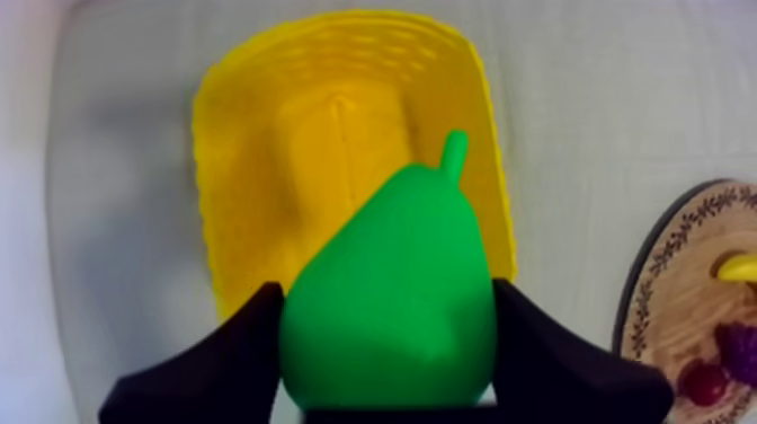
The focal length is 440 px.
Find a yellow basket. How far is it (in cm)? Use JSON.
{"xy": [332, 102], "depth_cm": 35.9}
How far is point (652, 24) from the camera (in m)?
0.379
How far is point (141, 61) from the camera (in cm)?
36.6
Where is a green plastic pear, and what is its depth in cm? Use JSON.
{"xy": [388, 330], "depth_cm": 10.5}
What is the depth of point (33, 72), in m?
0.335
